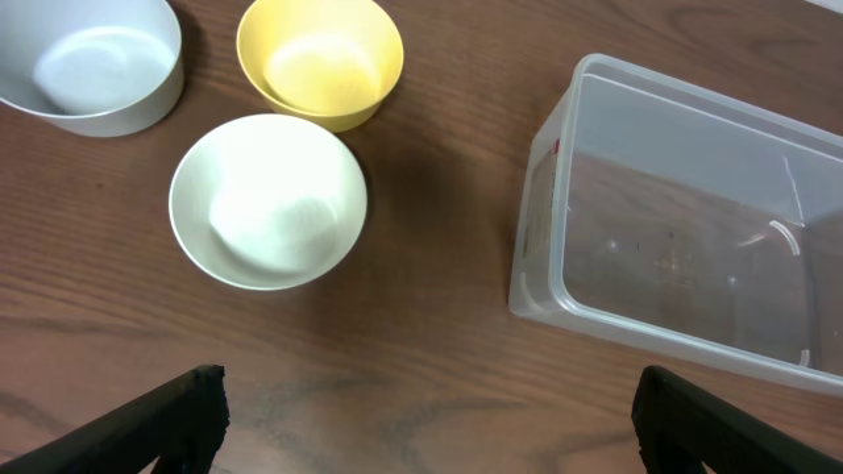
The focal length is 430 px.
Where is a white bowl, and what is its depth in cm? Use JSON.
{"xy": [268, 190], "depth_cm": 31.3}
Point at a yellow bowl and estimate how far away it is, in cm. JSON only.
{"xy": [320, 48], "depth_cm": 36.0}
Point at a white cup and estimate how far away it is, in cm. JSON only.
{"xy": [92, 77], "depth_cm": 31.4}
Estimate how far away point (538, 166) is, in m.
0.325
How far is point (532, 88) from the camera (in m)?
0.399
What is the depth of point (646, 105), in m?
0.316
